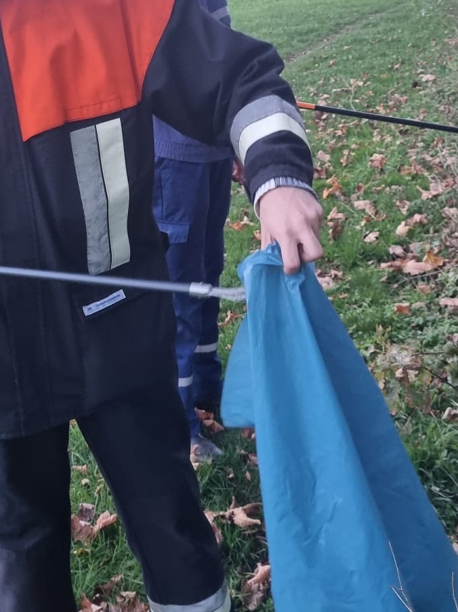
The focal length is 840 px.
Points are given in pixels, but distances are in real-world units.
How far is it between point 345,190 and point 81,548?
13.3 ft

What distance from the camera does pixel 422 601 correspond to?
2.18m

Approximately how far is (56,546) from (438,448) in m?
1.70

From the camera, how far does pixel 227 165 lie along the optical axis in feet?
11.1

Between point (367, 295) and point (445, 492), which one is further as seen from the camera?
point (367, 295)

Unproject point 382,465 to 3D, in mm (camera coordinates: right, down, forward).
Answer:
(372, 379, 2045)

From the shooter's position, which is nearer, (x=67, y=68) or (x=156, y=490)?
(x=67, y=68)

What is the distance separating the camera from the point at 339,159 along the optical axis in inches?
292

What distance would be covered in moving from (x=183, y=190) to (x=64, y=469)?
138 cm

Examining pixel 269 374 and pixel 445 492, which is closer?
pixel 269 374

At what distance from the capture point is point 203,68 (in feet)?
6.35

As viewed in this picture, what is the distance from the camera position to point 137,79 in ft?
6.26

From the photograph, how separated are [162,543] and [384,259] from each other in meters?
3.39

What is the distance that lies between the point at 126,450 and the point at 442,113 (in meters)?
6.73

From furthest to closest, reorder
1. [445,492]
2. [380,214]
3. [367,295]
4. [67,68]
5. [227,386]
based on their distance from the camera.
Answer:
[380,214] → [367,295] → [445,492] → [227,386] → [67,68]

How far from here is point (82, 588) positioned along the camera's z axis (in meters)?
3.13

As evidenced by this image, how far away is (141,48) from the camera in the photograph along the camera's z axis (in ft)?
6.24

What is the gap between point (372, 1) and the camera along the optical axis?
18.9 meters

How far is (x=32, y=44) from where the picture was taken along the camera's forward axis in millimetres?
1779

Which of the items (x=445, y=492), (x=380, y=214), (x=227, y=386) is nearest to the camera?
(x=227, y=386)

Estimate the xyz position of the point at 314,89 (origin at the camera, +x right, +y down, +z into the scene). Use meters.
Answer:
(1.12, -2.83, 10.76)

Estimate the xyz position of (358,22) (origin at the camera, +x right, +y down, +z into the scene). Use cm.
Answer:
(256, -558, 1609)

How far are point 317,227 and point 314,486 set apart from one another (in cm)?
57
